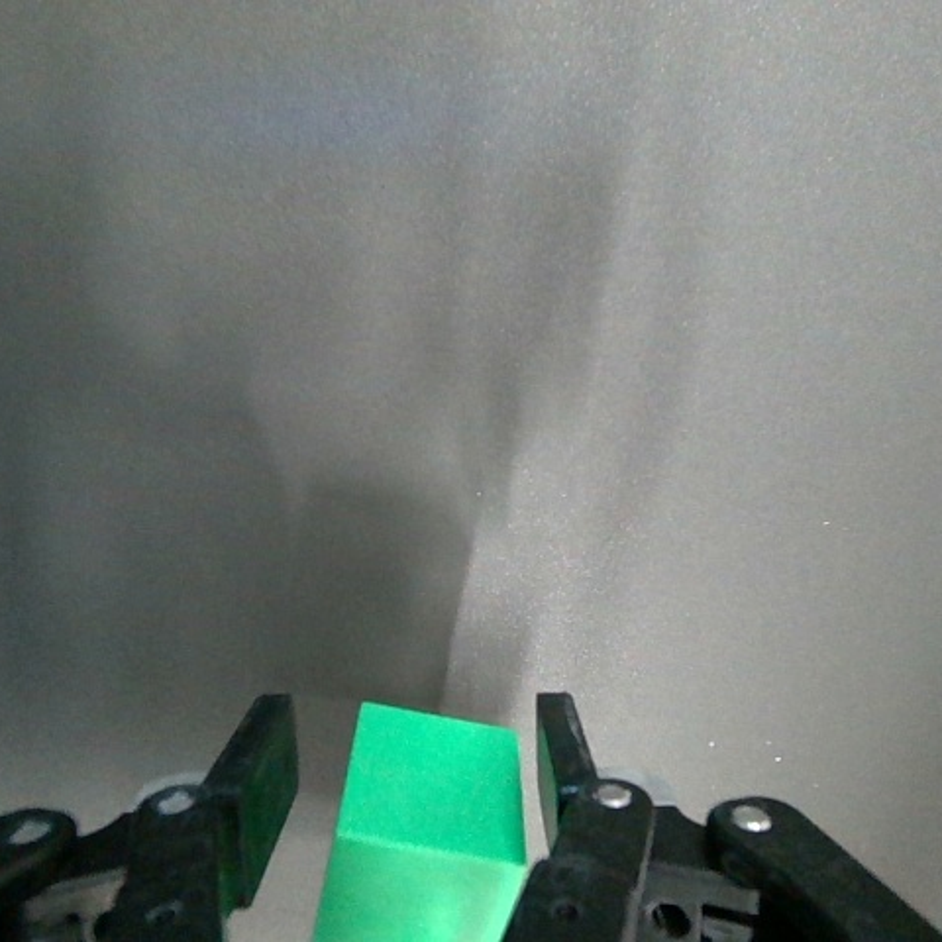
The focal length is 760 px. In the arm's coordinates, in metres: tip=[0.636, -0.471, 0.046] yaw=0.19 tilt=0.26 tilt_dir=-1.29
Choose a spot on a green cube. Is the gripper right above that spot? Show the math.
Green cube: at (428, 854)
Where the gripper would land: (415, 767)
Error right in the image ≈ 0.003 m
Error up in the image ≈ 0.004 m
Image right, in the arm's axes = (cos(yaw), sin(yaw)) = (cos(0.19), sin(0.19)) = (0.982, 0.189)
Image up, in the arm's axes = (-sin(yaw), cos(yaw)) = (-0.189, 0.982)
Move = error right · image right + error up · image up = 0.003 · (0.982, 0.189) + 0.004 · (-0.189, 0.982) = (0.002, 0.004) m
New position = tip + move = (0.636, -0.471) + (0.002, 0.004) = (0.638, -0.467) m
Length of the move = √(0.002² + 0.004²) = 0.004 m
Lined up (within 0.02 m)? 0.004 < 0.02, so yes
